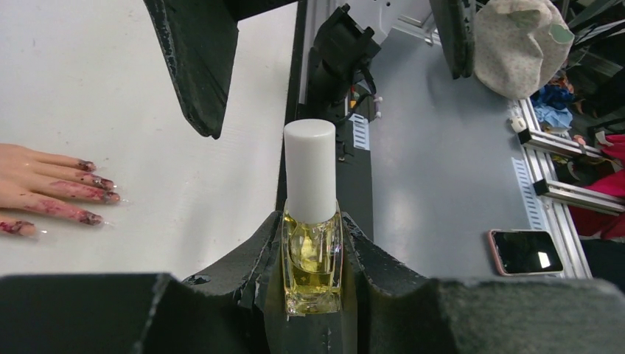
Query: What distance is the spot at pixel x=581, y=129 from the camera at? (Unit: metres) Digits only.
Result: 2.604
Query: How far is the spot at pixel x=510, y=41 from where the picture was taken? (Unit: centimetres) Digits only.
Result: 69.1
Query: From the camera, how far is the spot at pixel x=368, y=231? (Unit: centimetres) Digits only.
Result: 47.1
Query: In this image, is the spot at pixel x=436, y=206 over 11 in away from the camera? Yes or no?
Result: Yes.
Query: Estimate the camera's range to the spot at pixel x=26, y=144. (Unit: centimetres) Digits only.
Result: 36.2
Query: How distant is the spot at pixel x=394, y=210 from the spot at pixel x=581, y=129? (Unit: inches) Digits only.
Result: 117.3
